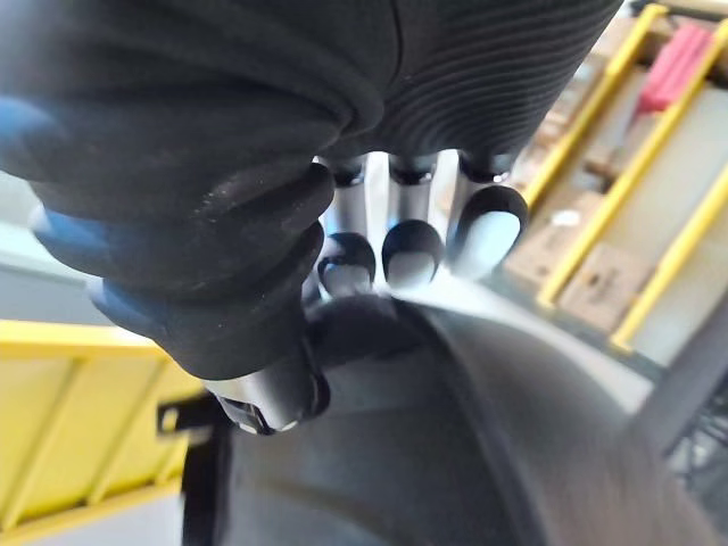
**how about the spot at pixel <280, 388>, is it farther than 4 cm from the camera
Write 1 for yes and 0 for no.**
1

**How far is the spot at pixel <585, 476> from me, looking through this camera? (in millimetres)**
101 mm.

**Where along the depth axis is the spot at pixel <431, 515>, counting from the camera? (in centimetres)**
10.3 cm.

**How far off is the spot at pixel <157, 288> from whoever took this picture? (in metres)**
0.059 m.

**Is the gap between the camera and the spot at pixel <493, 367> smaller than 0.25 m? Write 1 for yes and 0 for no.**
1

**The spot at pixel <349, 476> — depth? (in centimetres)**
11.0 cm.

